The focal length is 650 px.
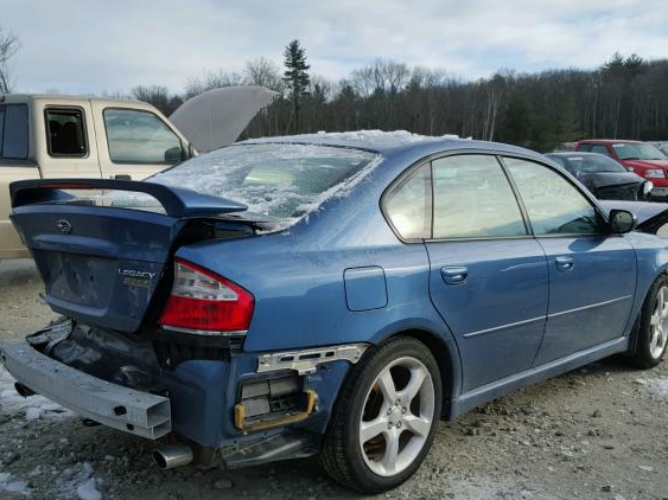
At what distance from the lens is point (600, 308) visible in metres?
3.96

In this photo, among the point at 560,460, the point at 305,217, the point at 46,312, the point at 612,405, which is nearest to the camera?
the point at 305,217

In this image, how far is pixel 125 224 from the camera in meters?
2.50

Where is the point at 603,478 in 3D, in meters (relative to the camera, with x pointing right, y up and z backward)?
(1.28, -1.09, -3.07)

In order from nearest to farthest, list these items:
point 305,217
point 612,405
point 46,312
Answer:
point 305,217, point 612,405, point 46,312

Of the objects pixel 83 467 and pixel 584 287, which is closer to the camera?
pixel 83 467

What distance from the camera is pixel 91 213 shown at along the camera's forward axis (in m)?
2.62

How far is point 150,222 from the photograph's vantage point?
2420 millimetres

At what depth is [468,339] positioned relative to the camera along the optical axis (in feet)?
10.1

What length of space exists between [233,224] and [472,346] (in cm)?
133

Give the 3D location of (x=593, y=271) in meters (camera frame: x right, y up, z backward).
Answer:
(1.54, -0.13, -3.84)

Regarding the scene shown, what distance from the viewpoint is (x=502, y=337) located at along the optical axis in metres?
3.26

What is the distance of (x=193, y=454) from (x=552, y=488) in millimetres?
1636

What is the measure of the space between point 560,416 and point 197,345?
94.8 inches

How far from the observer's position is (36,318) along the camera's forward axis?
18.6ft

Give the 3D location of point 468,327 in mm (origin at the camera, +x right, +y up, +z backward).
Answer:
(628, -364, -3044)

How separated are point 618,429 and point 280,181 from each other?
2349 millimetres

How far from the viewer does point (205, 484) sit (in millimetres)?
2923

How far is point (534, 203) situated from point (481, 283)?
85cm

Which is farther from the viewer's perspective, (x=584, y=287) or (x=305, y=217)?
(x=584, y=287)

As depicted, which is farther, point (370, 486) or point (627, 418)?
point (627, 418)

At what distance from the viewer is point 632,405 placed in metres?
3.99

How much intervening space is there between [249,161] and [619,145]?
1624cm
